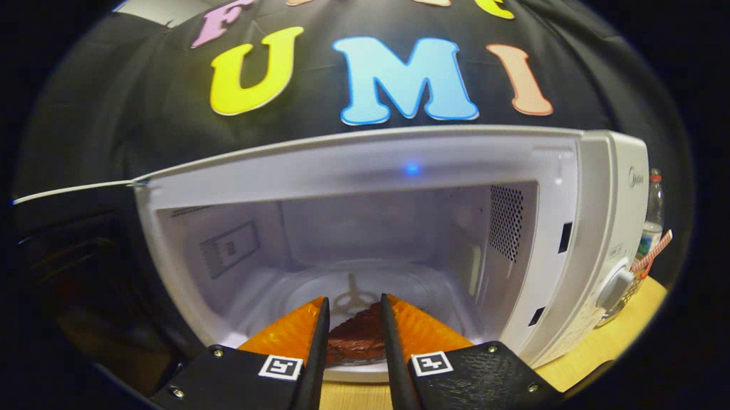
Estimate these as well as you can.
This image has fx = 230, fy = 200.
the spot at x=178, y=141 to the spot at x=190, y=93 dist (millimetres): 182
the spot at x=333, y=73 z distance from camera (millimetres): 474
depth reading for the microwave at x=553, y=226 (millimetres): 102
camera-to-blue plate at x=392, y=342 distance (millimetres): can't see any blue plate
